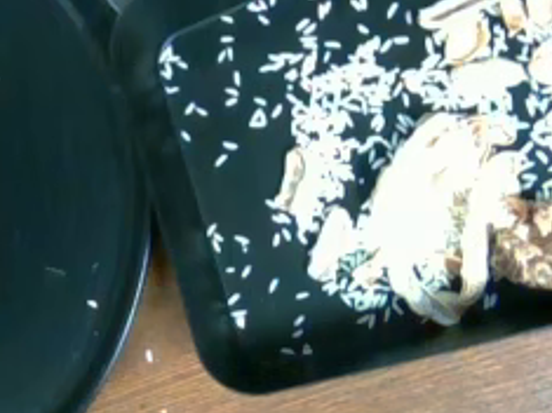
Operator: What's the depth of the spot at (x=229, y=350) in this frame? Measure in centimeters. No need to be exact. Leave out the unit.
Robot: 36
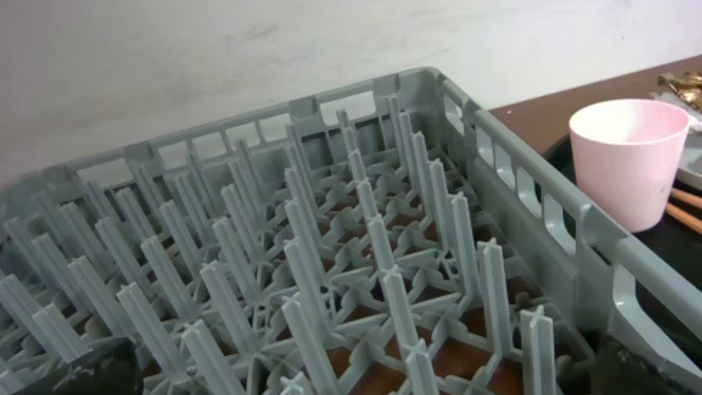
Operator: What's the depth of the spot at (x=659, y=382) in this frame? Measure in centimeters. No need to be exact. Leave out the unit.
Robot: 7
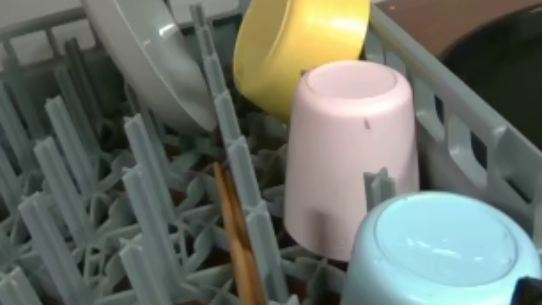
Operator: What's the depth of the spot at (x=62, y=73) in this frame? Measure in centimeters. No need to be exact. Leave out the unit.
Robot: 42
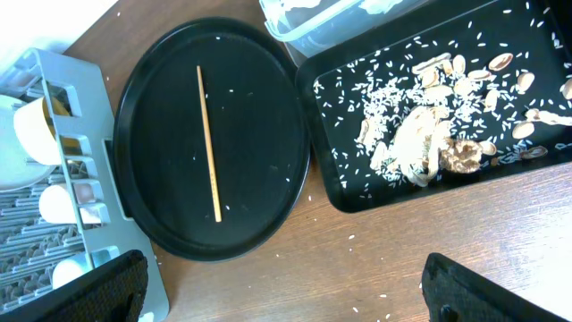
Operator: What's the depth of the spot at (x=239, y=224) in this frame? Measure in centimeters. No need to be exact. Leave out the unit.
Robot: 42
